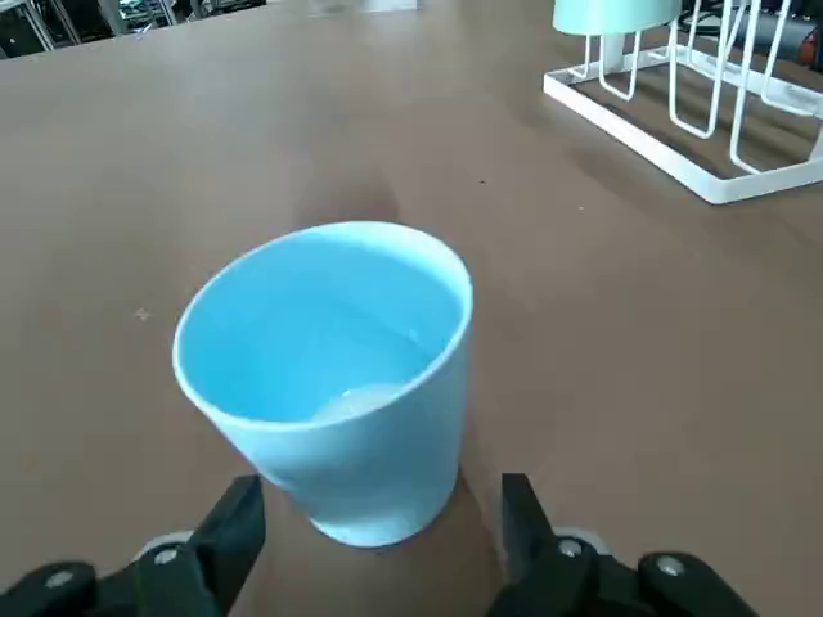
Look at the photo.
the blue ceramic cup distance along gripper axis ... 0.026 meters
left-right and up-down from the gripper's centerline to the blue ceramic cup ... left by 0.024 meters, then up by 0.038 meters
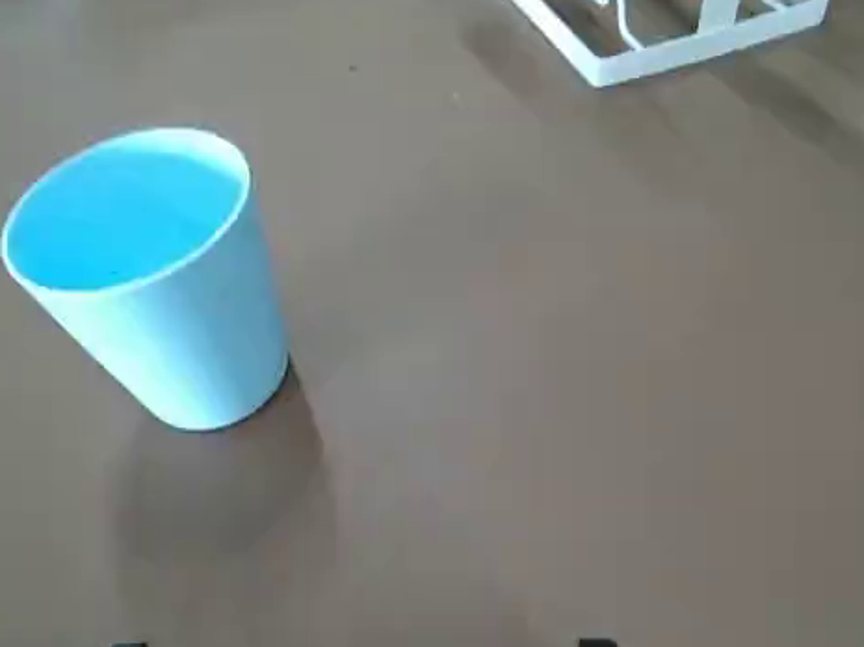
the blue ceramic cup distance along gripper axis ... 0.116 meters
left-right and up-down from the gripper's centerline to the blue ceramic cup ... left by 0.091 meters, then up by 0.095 meters
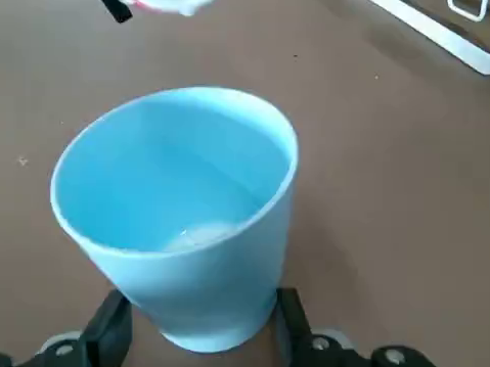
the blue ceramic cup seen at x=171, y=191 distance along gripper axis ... 0.016 meters
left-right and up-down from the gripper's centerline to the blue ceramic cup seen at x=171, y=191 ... left by 0.016 meters, then up by 0.041 meters
